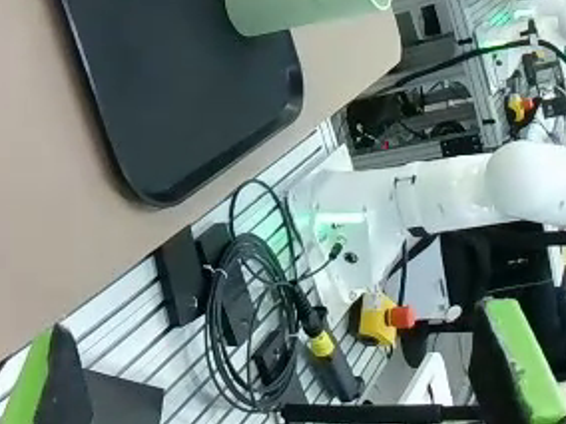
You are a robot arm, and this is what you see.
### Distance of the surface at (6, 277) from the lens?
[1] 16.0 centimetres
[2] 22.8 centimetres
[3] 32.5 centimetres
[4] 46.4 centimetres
[4]

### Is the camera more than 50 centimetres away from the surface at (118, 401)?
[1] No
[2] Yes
[2]

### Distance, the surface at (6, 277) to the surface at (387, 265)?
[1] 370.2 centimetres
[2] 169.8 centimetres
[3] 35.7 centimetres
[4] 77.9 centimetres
[4]

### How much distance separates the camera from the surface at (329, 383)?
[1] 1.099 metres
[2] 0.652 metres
[1]

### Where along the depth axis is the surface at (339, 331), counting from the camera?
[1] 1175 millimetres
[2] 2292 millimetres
[1]

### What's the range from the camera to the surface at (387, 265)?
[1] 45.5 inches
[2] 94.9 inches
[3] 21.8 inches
[1]

